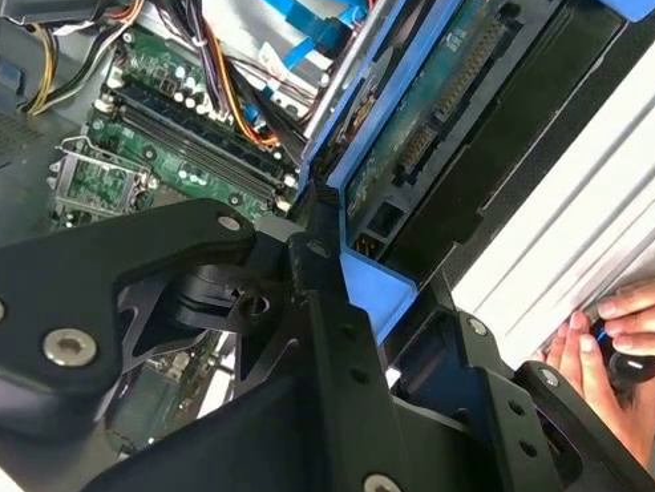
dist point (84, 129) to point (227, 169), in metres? 0.118
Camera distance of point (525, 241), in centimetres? 44.3
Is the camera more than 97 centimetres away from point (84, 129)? No.
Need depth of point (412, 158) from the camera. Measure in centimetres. 12.1
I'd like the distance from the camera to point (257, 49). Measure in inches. 15.5
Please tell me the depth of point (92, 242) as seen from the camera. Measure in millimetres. 85
